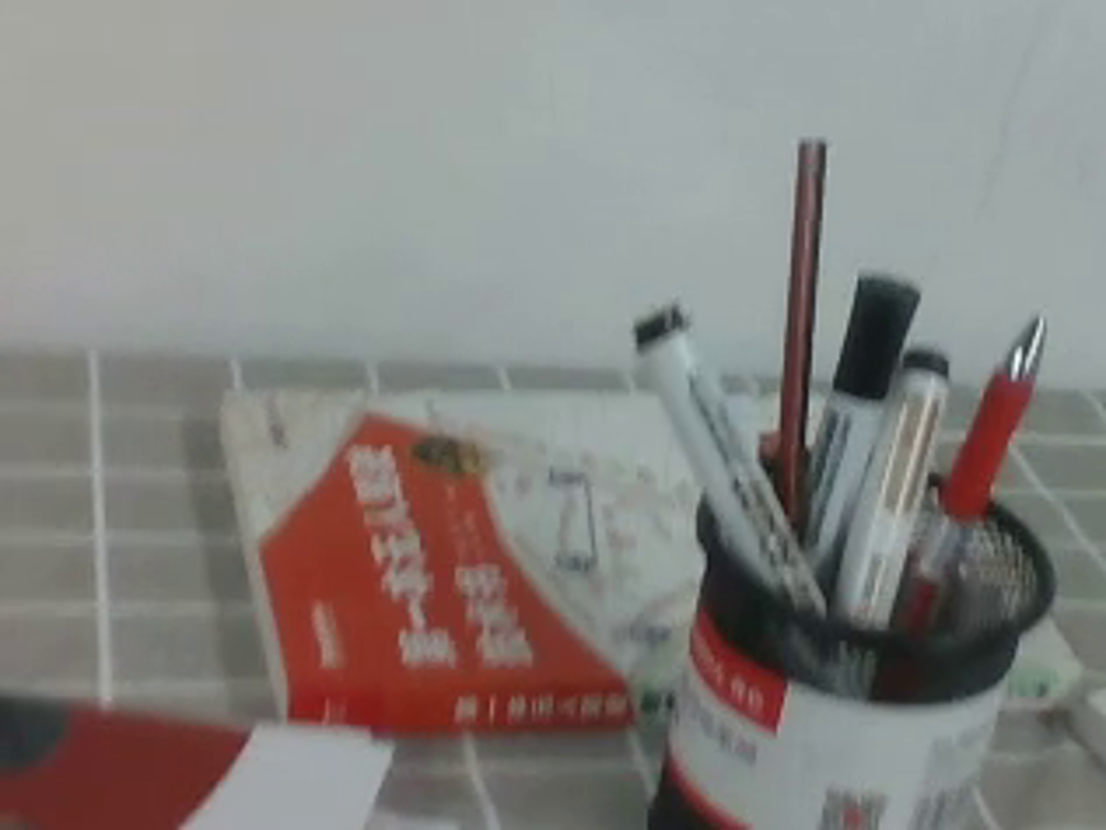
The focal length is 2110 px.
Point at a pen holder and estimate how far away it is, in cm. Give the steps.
Location: (831, 740)
Endpoints: (681, 686), (988, 738)
Apparent size = sqrt((988 - 681)**2 + (738 - 686)**2) = 311 px
True size ~ 7.5 cm
Distance from the camera = focal length * true size / apparent size = 2110 * 7.5 / 311 = 50.9 cm
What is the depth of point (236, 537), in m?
0.640
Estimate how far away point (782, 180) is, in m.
0.767
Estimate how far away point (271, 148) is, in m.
0.716
